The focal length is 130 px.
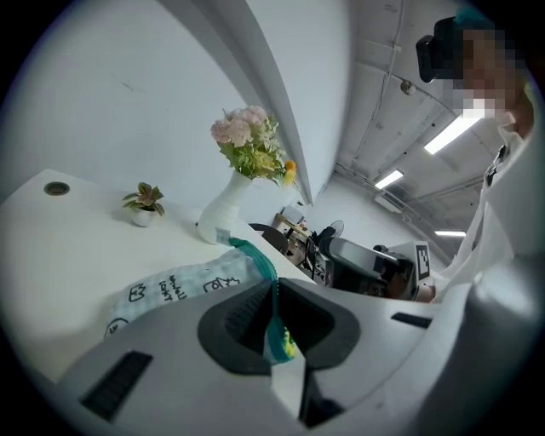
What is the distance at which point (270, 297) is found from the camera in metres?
0.09

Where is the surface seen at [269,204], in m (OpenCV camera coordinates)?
(-0.054, -0.168, 1.612)

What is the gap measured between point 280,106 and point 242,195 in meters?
0.71

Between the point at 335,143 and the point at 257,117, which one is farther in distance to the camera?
the point at 335,143

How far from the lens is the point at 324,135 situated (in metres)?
1.38

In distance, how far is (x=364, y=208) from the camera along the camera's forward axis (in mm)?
4224

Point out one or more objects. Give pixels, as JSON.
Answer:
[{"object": "pouch", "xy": [179, 285]}]

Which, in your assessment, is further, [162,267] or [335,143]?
[335,143]

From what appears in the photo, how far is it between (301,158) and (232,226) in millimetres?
1244

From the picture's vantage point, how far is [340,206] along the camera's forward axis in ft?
14.93

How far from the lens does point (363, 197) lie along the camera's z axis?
4.26 m

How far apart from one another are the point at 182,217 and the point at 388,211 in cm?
576.6

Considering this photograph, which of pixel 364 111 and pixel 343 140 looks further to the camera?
pixel 343 140

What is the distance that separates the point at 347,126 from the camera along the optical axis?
2.25 metres

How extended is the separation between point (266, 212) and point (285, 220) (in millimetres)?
501

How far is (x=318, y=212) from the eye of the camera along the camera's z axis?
482.6 centimetres

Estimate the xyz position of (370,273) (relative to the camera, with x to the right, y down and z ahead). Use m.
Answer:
(0.113, 0.066, 0.124)

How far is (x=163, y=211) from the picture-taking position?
219mm
